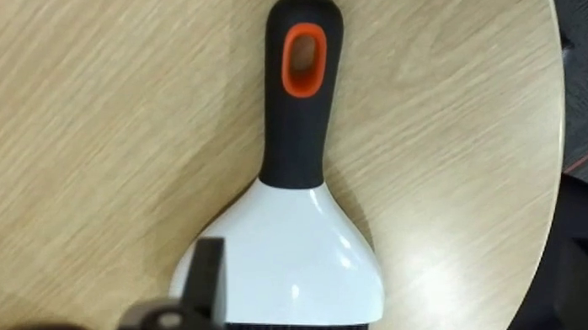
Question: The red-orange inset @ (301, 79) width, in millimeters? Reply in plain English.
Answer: The true width of the red-orange inset @ (301, 79) is 21 millimeters.

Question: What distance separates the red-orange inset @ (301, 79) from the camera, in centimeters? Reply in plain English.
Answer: The distance between the lens and the red-orange inset @ (301, 79) is 30.0 centimeters.

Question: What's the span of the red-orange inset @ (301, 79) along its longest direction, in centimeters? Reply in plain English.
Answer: The longest measurement of the red-orange inset @ (301, 79) is around 3.6 centimeters.

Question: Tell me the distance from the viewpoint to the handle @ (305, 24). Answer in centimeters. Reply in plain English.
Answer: The handle @ (305, 24) lies at roughly 28.5 centimeters from the camera.

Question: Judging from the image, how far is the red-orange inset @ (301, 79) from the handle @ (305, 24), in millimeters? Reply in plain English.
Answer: Taking depth into account, the red-orange inset @ (301, 79) and the handle @ (305, 24) are 27 millimeters apart.

